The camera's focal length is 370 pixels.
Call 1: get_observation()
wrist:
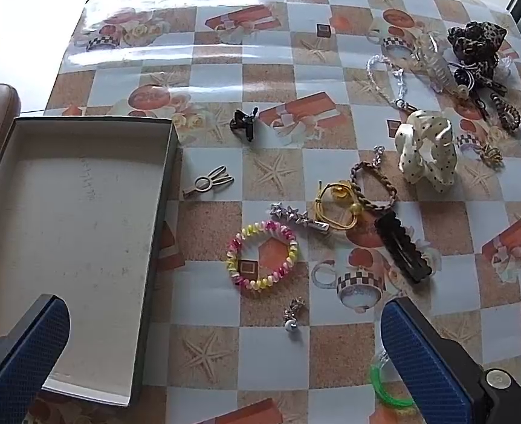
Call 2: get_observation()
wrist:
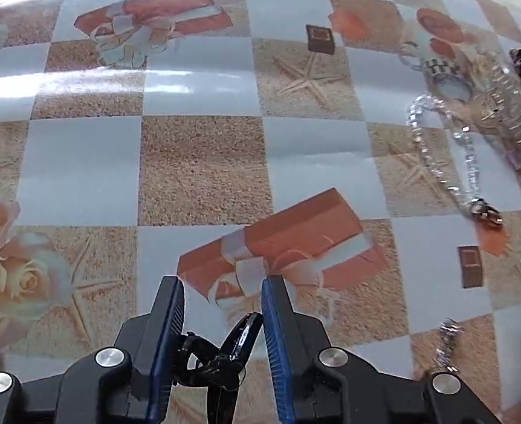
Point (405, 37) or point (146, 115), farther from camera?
point (405, 37)
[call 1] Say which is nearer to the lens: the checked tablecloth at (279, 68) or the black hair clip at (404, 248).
the black hair clip
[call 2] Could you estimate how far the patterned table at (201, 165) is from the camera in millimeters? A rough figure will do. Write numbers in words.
one hundred eighty-seven millimetres
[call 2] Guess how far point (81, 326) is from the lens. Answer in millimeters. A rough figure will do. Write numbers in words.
one hundred forty-six millimetres
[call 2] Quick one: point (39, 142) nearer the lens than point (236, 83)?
yep
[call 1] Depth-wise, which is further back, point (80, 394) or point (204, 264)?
point (204, 264)
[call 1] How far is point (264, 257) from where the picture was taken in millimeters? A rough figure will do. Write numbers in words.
three hundred sixty-six millimetres
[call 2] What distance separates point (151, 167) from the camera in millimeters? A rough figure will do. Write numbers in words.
one hundred eighty millimetres
